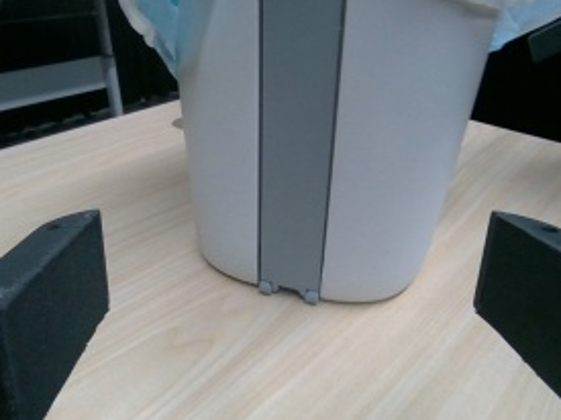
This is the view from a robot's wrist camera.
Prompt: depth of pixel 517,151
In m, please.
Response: That's 0.480 metres.

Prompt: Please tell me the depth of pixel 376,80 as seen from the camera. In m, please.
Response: About 0.200 metres from the camera.

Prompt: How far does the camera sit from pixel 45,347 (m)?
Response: Pixel 45,347 sits about 0.070 metres away.

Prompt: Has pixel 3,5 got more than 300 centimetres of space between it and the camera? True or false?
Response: false

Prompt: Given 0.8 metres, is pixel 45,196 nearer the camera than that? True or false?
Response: true

